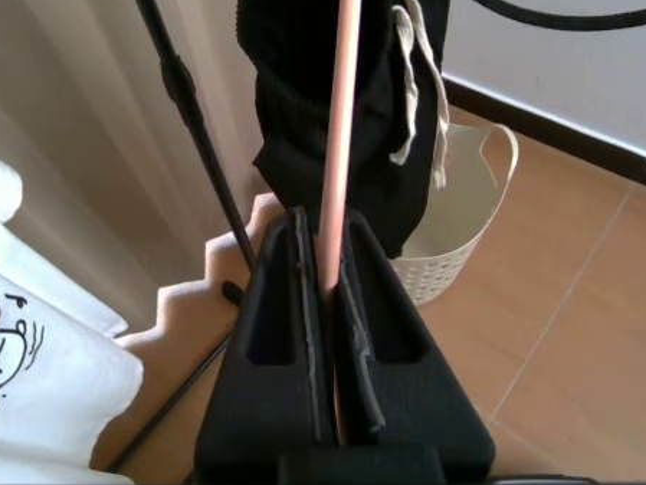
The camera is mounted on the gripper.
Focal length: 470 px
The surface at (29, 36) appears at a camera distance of 607 mm.
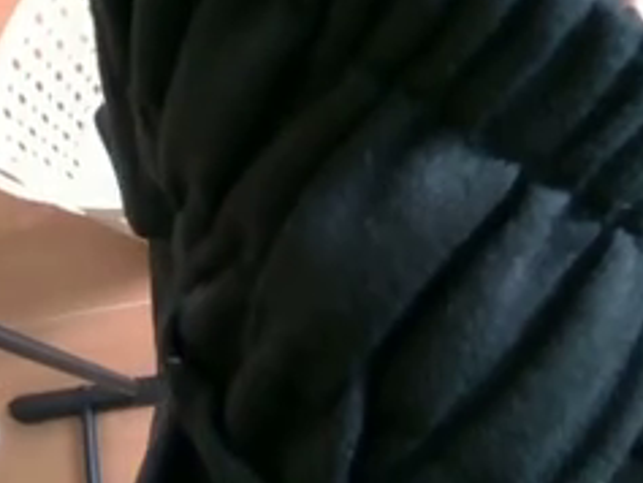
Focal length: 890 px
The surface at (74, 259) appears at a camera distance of 1338 mm.
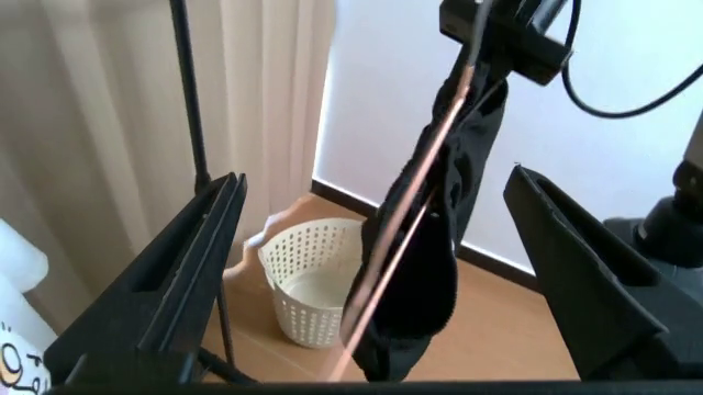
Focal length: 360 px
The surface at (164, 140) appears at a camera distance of 872 mm.
